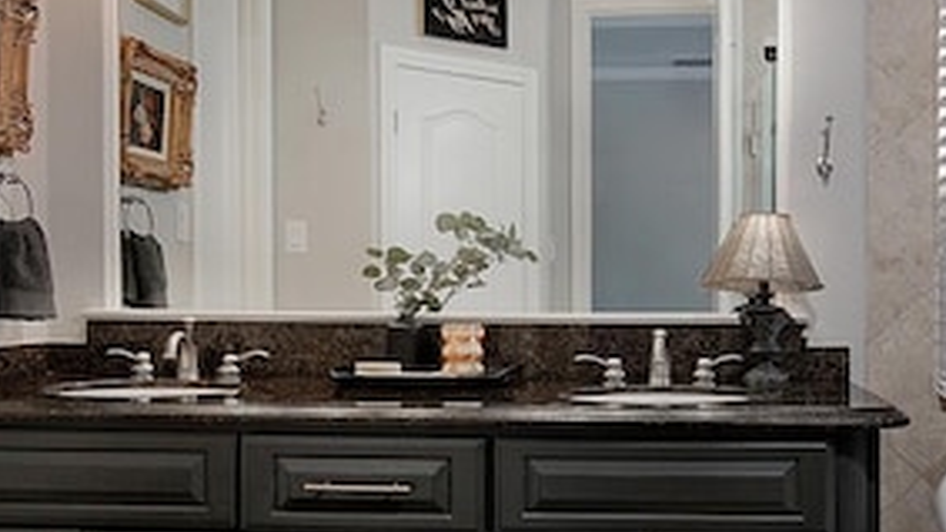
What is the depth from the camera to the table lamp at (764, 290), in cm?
308.6
